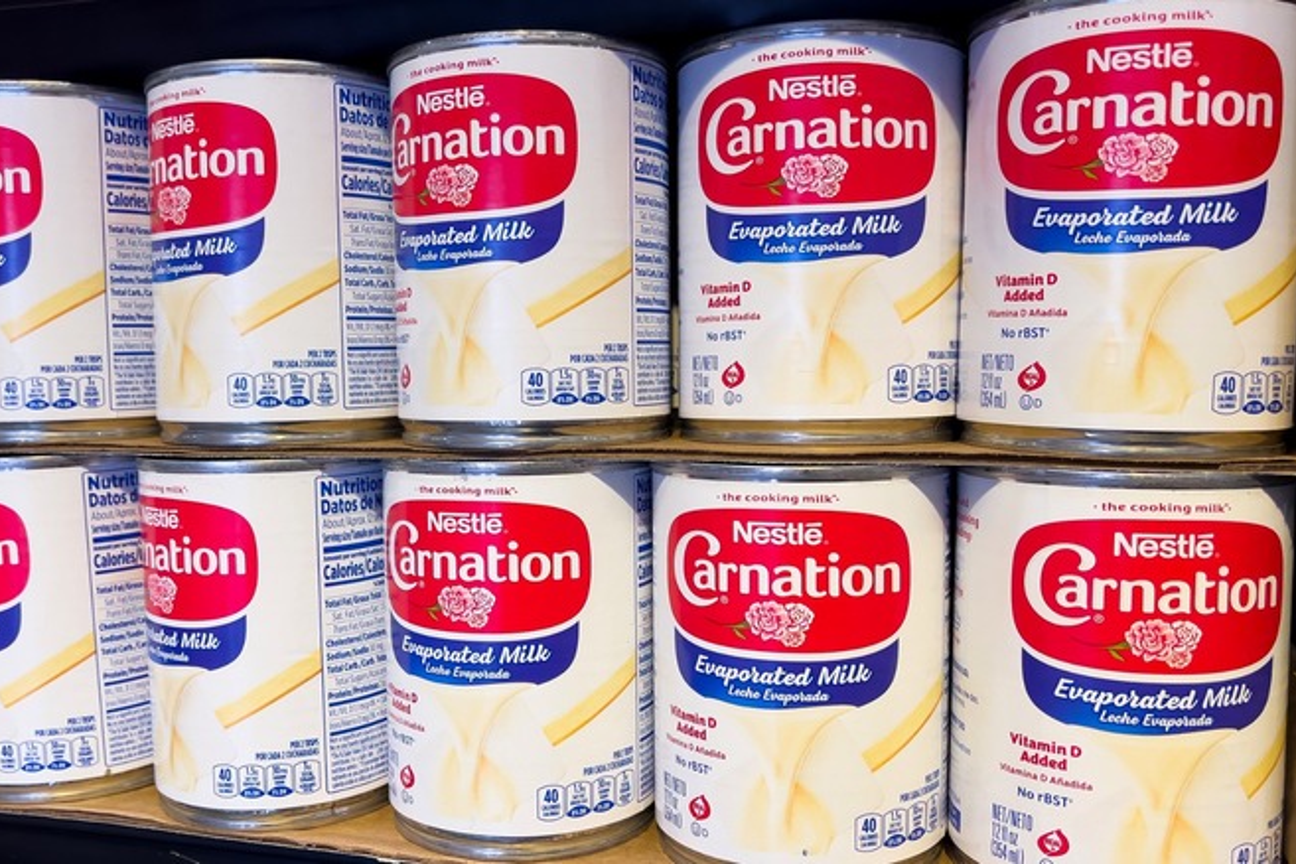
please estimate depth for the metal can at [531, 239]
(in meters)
around 0.406 meters
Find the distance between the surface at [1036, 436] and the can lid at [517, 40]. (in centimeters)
around 15.9 centimeters
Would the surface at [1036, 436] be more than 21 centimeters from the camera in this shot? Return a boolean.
true
